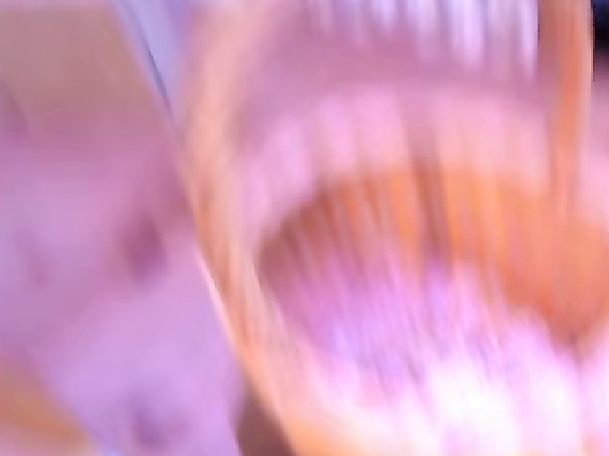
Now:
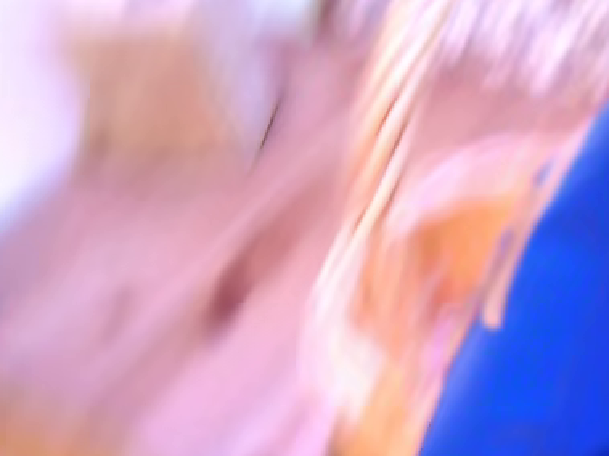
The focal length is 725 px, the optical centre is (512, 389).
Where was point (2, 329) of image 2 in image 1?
out of view
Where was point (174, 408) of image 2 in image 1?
[94, 347]
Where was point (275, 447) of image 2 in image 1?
[198, 385]
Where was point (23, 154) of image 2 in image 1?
out of view
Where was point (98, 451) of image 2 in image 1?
[18, 390]
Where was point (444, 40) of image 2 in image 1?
out of view
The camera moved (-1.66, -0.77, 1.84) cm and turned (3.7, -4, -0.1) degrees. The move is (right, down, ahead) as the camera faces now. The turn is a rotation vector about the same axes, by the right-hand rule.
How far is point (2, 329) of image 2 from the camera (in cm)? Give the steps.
Same point in image 1: out of view, so can't triangulate
Depth ≈ 47.8 cm
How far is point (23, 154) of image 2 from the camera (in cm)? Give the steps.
Same point in image 1: out of view, so can't triangulate
Depth ≈ 53.7 cm
